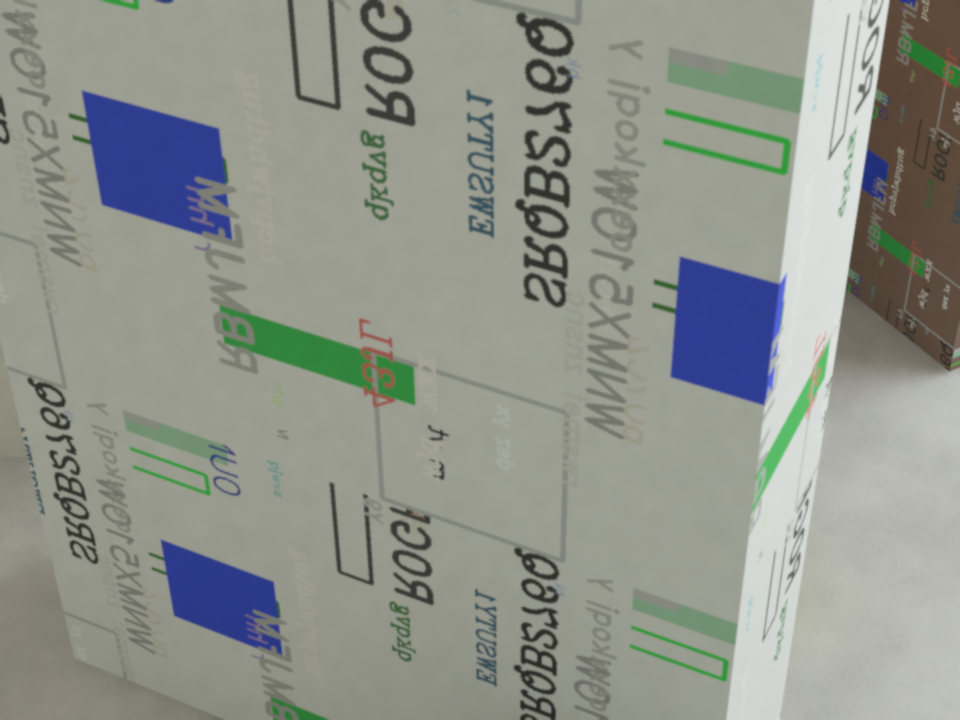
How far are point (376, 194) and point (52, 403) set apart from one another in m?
0.140

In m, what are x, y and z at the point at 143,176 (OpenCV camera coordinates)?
(-0.075, -0.041, 0.404)

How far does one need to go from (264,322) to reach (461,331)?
0.053 metres

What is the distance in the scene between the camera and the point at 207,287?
41.7 centimetres

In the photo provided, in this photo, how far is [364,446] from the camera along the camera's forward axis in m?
0.425

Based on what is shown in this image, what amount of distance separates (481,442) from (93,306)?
10.5cm

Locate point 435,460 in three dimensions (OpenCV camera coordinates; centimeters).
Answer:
(-1.0, 2.3, 41.6)

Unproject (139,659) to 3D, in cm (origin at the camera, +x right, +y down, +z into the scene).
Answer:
(-9.9, 8.7, 52.9)

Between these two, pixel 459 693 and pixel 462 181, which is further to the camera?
pixel 459 693

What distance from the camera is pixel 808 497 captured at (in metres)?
0.441

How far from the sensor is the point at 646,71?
0.326 m

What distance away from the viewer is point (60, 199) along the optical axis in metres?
0.422

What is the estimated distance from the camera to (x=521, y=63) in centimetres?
33.8

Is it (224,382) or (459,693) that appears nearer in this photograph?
(224,382)

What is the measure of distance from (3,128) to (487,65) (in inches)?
5.25

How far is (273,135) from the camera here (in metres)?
0.378

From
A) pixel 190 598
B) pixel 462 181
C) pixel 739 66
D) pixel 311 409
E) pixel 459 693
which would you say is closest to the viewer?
pixel 739 66

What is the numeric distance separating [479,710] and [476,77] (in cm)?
18.9

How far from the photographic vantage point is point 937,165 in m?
0.610

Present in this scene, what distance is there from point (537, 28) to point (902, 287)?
350 mm

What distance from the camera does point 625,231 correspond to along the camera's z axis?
351 millimetres

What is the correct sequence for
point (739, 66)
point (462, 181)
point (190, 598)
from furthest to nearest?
point (190, 598), point (462, 181), point (739, 66)

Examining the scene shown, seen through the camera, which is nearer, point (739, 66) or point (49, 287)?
point (739, 66)
